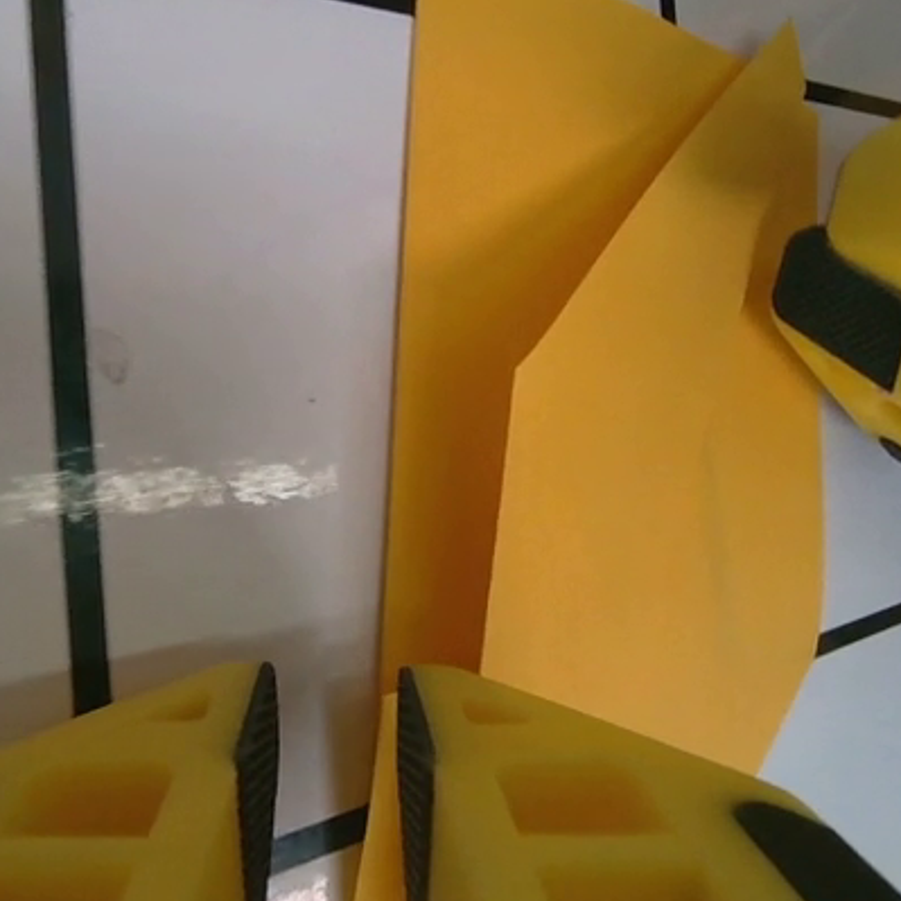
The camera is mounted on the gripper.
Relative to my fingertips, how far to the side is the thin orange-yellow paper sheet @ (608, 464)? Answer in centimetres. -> right: 3.9 centimetres
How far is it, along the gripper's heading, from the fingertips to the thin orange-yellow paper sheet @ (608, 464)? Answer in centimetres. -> 4.1 centimetres
